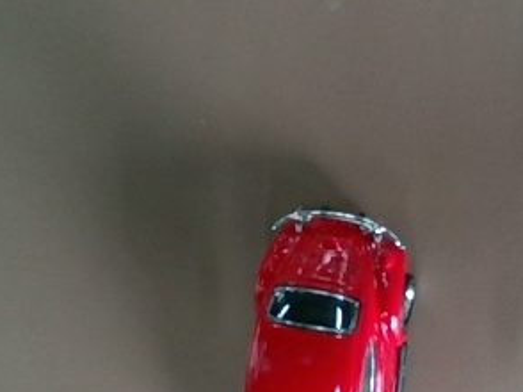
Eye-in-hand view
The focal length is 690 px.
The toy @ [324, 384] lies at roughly 189 mm from the camera.
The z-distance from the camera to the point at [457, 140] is 192 mm.
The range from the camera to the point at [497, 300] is 197 mm.
